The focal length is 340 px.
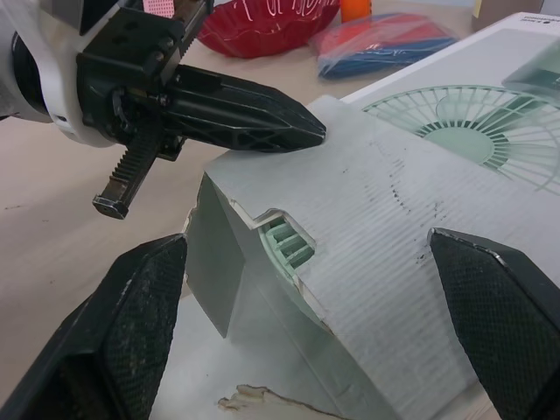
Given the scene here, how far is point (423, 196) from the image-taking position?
0.12 meters

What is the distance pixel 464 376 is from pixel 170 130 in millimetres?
143

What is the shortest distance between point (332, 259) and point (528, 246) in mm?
60

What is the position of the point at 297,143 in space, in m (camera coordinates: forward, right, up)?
(0.152, 0.007, 0.029)

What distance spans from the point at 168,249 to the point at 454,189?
10.0cm

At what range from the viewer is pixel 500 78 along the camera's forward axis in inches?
7.00

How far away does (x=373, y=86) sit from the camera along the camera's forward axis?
19.8cm

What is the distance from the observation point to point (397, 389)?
0.09 meters

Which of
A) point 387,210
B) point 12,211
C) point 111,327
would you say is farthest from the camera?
point 12,211

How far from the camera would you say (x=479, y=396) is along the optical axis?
0.281 ft

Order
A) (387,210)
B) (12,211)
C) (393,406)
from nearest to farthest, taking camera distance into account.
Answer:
(393,406)
(387,210)
(12,211)

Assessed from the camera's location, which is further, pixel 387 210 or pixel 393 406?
pixel 387 210

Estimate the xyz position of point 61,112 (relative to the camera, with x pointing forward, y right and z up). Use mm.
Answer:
(142, -92, 41)

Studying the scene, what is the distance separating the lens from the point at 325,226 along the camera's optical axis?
0.12 metres

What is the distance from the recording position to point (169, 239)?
9.4cm

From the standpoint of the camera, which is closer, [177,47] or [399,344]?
[399,344]

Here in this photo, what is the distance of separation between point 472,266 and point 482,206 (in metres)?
0.05

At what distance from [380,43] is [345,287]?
0.34 m

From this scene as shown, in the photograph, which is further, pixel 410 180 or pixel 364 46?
pixel 364 46

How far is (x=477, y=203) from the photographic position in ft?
0.39

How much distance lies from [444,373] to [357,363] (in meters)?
0.02

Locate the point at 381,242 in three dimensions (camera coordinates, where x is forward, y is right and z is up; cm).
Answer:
(10.7, 3.2, -1.0)

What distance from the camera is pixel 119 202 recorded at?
138mm
